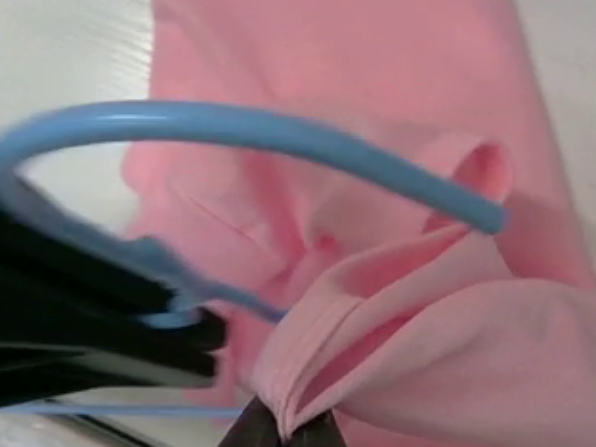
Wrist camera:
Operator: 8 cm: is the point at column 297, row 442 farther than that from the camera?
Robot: yes
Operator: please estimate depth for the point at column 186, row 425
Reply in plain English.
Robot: The depth is 40.3 cm.
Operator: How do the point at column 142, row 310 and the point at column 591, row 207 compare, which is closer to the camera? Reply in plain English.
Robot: Going with the point at column 142, row 310.
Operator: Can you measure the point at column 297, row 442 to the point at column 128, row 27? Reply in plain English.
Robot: ~34.4 cm
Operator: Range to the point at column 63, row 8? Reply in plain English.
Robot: It's roughly 42.2 cm from the lens.
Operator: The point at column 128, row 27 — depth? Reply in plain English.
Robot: Its depth is about 41.2 cm.
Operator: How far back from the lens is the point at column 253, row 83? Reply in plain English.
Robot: About 39.4 cm.
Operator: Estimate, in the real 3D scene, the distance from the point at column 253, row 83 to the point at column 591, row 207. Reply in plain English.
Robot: Roughly 17.8 cm in a straight line.
